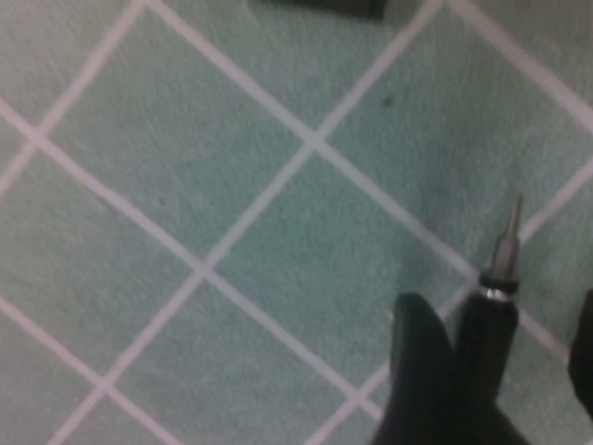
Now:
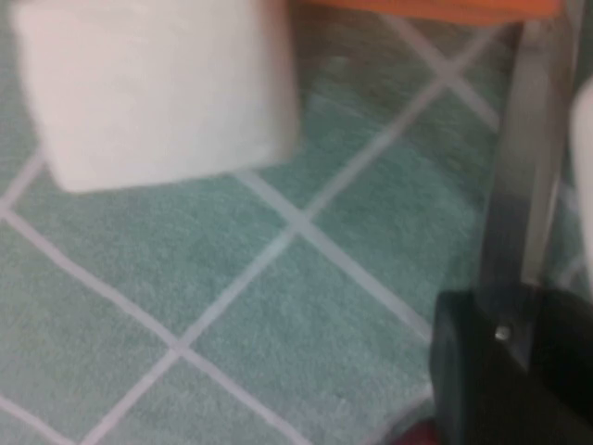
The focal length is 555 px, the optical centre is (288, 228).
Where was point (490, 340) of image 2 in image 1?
on the gripper
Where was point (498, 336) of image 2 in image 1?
on the gripper
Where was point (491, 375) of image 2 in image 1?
on the gripper
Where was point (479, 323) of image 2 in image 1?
on the gripper
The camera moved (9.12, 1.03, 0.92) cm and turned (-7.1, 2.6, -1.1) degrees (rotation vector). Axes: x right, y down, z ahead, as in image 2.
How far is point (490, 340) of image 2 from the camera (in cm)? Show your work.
Same point in image 1: it moves with the camera, so can't triangulate
Estimated depth ≈ 9.4 cm
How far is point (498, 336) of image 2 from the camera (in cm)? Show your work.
Same point in image 1: it moves with the camera, so can't triangulate
Estimated depth ≈ 9.6 cm
